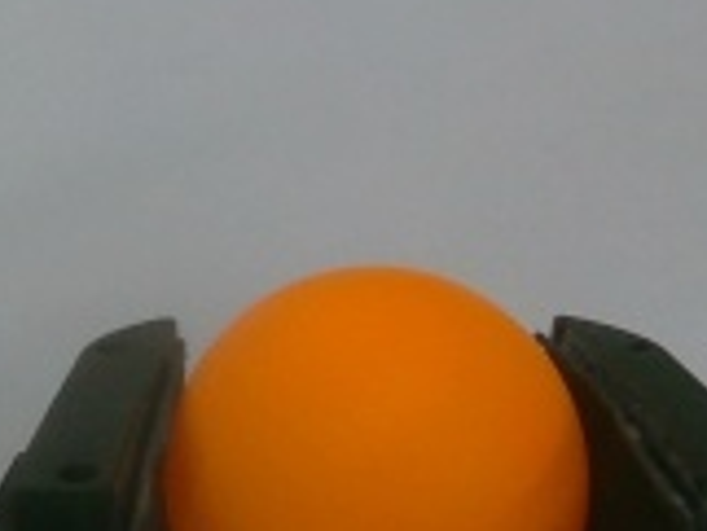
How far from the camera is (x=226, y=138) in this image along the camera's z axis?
10.73 inches

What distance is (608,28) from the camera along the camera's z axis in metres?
0.328

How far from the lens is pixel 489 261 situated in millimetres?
261

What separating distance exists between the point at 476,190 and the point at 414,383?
0.211 metres

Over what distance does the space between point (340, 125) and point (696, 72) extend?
0.122 metres

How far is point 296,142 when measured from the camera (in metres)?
0.276

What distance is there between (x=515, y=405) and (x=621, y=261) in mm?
206

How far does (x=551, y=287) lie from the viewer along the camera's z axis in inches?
10.17

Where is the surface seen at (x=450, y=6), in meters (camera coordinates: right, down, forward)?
(0.030, -0.084, 0.323)

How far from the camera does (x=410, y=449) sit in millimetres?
68

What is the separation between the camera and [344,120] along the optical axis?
28.4cm

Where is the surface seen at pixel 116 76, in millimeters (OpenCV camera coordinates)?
(-70, -55, 281)

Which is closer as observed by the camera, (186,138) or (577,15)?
(186,138)

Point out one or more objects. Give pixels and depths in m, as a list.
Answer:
- smooth round orange ball (375, 476): 0.068 m

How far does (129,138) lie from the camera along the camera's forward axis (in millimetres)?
268

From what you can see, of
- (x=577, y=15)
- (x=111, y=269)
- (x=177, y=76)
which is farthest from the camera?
(x=577, y=15)

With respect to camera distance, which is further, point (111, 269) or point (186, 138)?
point (186, 138)

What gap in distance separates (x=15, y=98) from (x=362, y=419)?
232 mm
